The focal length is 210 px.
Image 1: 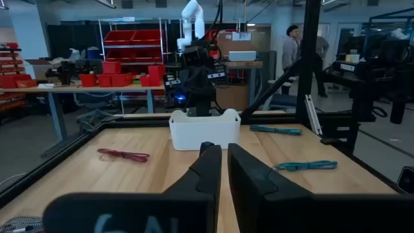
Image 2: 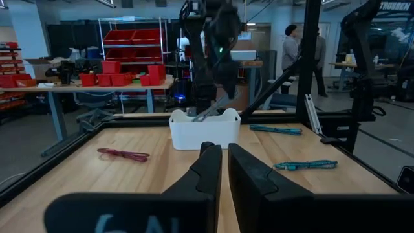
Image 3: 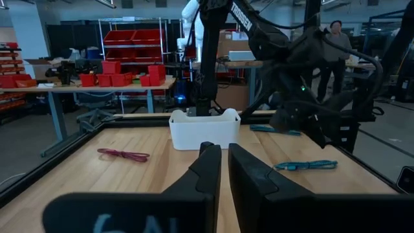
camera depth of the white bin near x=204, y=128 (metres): 0.549
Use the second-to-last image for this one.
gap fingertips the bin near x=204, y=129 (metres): 0.442
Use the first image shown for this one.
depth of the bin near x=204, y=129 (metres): 0.550
